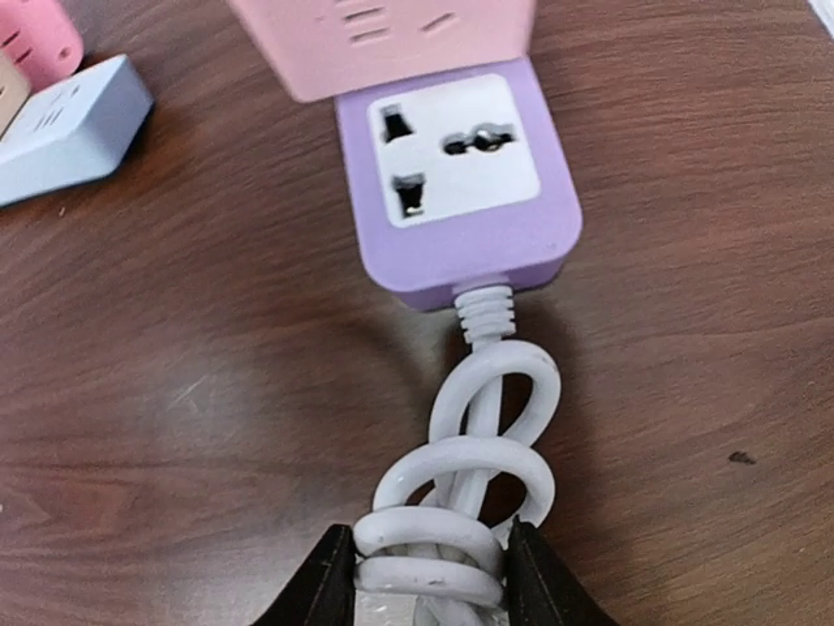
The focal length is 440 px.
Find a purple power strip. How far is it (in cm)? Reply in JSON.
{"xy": [516, 244], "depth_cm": 8.9}
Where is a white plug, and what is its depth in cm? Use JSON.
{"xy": [73, 131], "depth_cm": 11.0}
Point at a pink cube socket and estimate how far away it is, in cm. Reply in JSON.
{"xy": [329, 48], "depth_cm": 7.9}
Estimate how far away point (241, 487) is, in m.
0.125
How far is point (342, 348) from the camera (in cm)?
12.5
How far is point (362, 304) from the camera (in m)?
0.125
